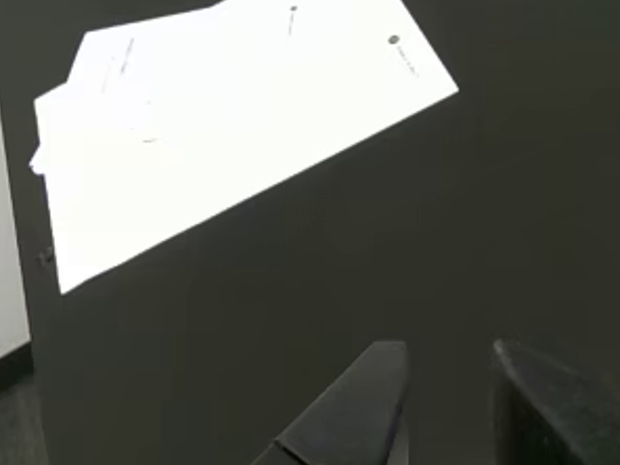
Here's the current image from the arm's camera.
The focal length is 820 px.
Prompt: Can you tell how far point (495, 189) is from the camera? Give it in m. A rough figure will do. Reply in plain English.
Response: Along the camera's viewing axis, point (495, 189) is 0.47 m out.

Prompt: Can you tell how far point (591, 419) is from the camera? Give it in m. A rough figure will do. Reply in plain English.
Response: Along the camera's viewing axis, point (591, 419) is 0.08 m out.

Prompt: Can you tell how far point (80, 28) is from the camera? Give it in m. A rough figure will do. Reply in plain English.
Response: Along the camera's viewing axis, point (80, 28) is 0.71 m out.

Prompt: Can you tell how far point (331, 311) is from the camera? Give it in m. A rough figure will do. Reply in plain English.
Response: Along the camera's viewing axis, point (331, 311) is 0.46 m out.

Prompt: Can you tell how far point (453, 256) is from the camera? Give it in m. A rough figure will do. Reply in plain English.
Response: Along the camera's viewing axis, point (453, 256) is 0.45 m out.

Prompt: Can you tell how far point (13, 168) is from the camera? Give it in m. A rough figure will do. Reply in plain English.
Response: Along the camera's viewing axis, point (13, 168) is 0.64 m out.

